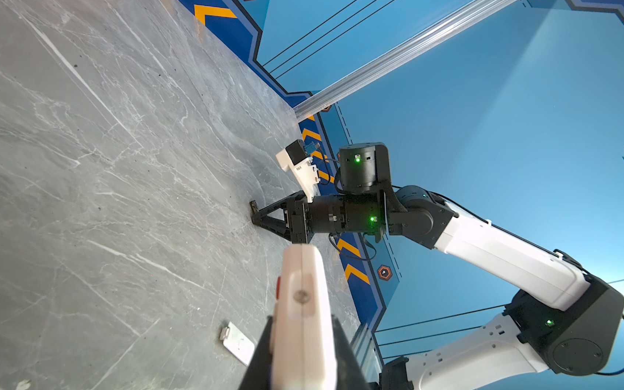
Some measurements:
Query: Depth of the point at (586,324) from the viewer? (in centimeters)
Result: 32.2 centimeters
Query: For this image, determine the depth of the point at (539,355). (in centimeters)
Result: 35.9 centimeters
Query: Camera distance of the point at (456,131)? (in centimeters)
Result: 76.3 centimeters
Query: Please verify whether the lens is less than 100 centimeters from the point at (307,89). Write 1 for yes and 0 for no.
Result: 1
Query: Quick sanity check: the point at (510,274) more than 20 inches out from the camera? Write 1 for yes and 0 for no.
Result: 0
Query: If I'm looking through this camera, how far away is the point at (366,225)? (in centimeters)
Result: 36.9 centimeters
